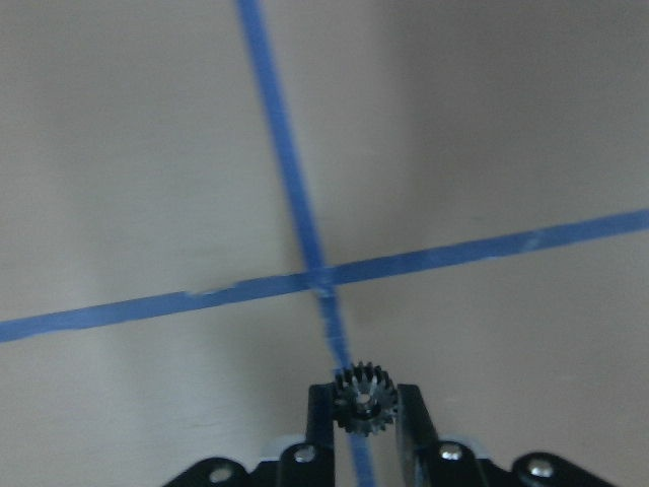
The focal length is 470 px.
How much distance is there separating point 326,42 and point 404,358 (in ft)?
0.51

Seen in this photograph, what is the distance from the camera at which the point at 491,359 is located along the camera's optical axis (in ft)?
0.78

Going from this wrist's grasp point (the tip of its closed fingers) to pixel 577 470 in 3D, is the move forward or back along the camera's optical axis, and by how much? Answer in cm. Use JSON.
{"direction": "back", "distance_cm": 5.7}

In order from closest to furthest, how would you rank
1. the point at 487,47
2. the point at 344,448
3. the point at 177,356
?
the point at 344,448, the point at 487,47, the point at 177,356

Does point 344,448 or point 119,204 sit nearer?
point 344,448

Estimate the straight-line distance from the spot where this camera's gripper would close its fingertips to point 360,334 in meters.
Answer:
0.07

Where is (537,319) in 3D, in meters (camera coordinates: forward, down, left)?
(0.236, 0.037, -0.106)

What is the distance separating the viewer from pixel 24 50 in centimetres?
20.3

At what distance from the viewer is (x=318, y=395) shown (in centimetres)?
15.1

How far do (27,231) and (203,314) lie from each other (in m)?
0.09

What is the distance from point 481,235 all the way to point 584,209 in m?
0.05

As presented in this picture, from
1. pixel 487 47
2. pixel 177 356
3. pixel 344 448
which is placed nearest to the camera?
pixel 344 448

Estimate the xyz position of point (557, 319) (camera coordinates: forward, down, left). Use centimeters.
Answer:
(23.6, 3.7, -11.5)

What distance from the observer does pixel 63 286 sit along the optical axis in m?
0.22

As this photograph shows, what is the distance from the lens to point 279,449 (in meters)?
0.11

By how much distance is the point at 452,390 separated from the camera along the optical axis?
9.50 inches

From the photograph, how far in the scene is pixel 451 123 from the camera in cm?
21.6

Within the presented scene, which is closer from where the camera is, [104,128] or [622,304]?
[104,128]

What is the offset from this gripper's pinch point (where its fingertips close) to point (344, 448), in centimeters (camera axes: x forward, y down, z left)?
(-4.7, -0.8, 0.8)

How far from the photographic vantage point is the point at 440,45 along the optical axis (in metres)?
0.21

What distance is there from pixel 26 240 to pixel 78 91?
7.3 cm

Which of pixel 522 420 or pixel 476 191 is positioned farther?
pixel 522 420

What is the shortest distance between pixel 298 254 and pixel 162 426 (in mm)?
113

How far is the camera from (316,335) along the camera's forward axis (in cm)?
23.3

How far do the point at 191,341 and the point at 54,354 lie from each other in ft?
0.22

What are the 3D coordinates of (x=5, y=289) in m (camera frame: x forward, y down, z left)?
(0.223, 0.021, 0.153)

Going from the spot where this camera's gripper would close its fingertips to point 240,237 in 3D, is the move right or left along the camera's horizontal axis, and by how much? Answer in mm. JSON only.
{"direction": "left", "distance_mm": 53}
